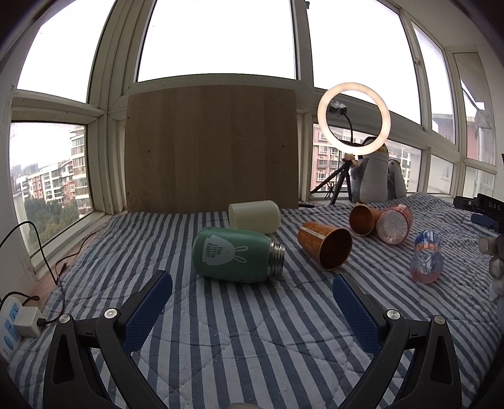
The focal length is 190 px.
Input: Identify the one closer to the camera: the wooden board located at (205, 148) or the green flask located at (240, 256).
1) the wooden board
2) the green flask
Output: 2) the green flask
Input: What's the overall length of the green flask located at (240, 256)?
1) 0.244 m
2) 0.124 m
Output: 2) 0.124 m
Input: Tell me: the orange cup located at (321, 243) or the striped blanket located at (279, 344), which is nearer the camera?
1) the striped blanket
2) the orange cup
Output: 1) the striped blanket
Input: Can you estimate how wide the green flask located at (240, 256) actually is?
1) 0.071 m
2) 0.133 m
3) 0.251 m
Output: 1) 0.071 m
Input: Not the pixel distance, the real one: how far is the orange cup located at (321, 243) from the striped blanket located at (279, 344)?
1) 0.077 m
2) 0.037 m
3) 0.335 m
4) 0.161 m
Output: 4) 0.161 m
